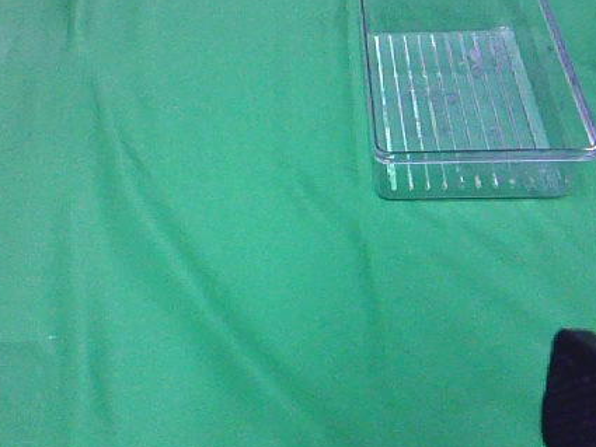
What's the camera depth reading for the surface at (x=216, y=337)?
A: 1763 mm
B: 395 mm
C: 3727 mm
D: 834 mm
B
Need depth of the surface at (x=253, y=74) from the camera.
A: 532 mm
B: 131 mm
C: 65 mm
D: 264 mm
A
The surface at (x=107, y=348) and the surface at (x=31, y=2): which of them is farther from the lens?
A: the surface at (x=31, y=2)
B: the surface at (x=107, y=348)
A
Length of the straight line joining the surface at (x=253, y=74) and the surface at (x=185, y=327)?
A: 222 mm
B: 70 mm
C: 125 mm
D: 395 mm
A
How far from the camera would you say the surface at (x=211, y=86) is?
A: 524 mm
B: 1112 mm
A
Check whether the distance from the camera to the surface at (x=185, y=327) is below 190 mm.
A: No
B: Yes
A
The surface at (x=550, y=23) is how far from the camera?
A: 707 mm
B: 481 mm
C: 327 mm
B
